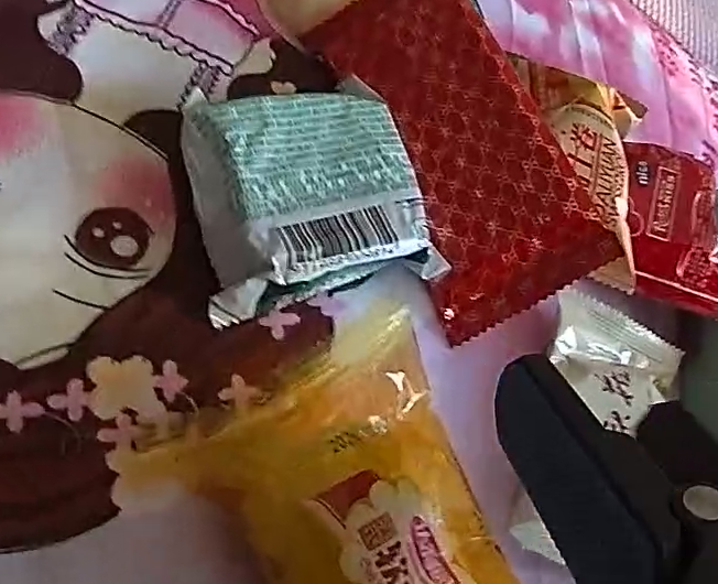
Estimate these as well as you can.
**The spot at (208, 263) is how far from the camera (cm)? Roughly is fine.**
The spot at (208, 263) sits about 18 cm away.

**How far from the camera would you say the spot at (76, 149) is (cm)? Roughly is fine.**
Close to 17 cm.

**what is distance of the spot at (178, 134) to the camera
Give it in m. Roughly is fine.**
I'd estimate 0.19 m.

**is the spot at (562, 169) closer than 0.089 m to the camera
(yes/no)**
No.

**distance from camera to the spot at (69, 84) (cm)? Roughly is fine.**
Its depth is about 17 cm.

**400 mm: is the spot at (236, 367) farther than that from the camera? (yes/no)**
No.

